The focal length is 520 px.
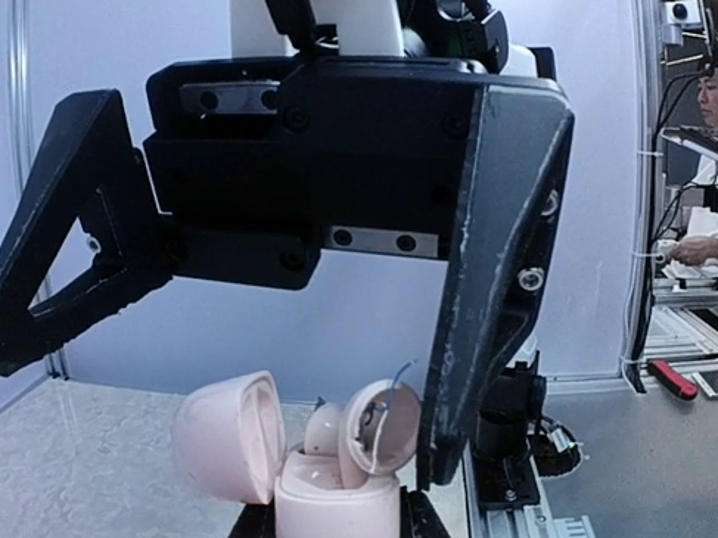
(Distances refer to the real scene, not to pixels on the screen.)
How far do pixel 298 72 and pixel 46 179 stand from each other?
0.221 ft

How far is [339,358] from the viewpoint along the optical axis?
824 millimetres

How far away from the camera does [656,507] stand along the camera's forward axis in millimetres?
471

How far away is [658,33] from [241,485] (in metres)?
0.814

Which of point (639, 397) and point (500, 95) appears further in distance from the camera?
point (639, 397)

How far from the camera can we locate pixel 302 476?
0.076 metres

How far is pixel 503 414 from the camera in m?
0.558

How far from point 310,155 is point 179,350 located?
0.795 m

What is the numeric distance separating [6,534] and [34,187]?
1.806ft

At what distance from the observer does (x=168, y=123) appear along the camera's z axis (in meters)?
0.141

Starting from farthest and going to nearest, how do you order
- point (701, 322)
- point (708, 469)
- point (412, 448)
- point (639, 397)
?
point (701, 322), point (639, 397), point (708, 469), point (412, 448)

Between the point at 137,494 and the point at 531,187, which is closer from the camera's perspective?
the point at 531,187

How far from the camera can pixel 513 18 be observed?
0.661m

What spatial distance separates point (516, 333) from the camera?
11.2cm

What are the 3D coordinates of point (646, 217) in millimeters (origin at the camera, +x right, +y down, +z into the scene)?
(432, -74, 699)

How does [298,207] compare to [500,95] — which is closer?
[500,95]

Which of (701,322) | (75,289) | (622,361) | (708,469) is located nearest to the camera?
(75,289)

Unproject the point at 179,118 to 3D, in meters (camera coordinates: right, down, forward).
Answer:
(-0.052, -0.043, 0.140)

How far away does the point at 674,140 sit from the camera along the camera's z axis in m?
0.632

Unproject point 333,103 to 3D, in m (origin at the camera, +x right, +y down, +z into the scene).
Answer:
(-0.006, -0.040, 0.123)

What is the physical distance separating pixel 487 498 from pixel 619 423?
26.2 cm

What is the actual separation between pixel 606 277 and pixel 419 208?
0.713m

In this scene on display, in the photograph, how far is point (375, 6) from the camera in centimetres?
12.7
